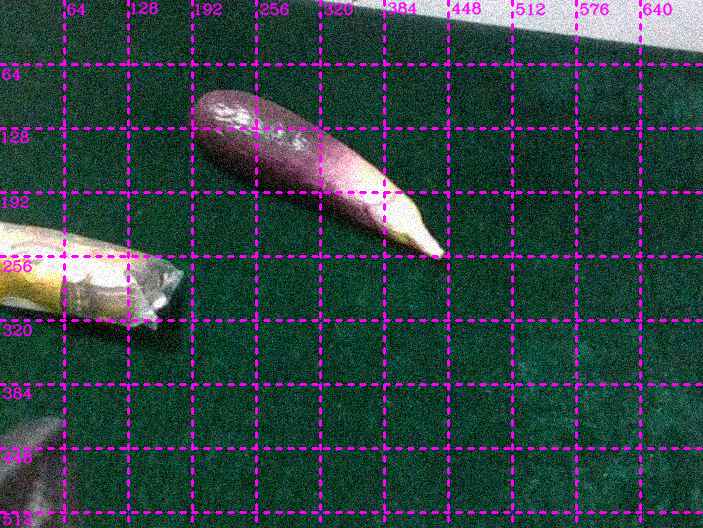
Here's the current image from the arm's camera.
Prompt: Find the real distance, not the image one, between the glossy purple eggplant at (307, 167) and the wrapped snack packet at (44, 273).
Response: 15.1 centimetres.

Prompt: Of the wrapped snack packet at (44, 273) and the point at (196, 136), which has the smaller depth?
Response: The wrapped snack packet at (44, 273).

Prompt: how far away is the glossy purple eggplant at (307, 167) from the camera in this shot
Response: 49.5 centimetres.

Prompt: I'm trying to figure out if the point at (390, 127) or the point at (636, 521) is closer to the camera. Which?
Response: The point at (636, 521).

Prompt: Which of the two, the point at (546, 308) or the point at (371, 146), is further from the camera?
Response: The point at (371, 146).

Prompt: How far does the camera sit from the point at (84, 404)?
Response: 42.1 centimetres.

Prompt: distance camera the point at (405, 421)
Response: 43.0 centimetres.

